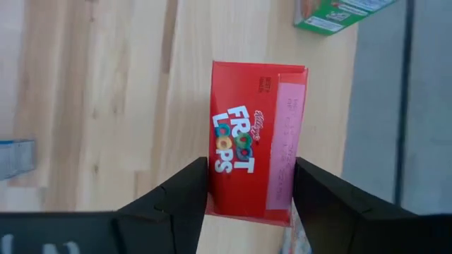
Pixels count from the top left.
From the jaws, the green cereal box @ (323, 16) is off to the right as seen in the photo.
Along the image's vertical axis, the red cereal box @ (258, 92) is displaced from the green cereal box @ (323, 16) in this direction: down.
Pushing the green cereal box @ (323, 16) to the red cereal box @ (258, 92) moves it, in depth from the camera, closer
